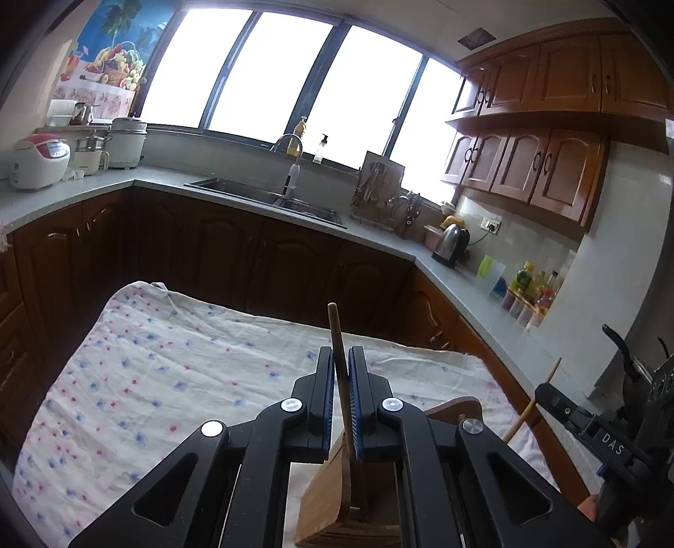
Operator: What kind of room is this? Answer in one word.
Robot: Kitchen
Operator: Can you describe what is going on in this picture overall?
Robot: A black two-jawed gripper is holding a thin wooden stick upright above a wooden holder, and part of a second gripper is visible at the right. Below them is a white cloth with small colored prints. Around it are dark wooden cabinets, a long counter with a sink and appliances, and a row of bright windows.
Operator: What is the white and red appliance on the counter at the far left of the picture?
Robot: It looks like a rice cooker.
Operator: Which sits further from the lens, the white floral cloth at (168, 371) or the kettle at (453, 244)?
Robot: The kettle.
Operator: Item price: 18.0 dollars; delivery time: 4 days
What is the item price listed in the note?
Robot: The listed item price is 18.0 dollars.
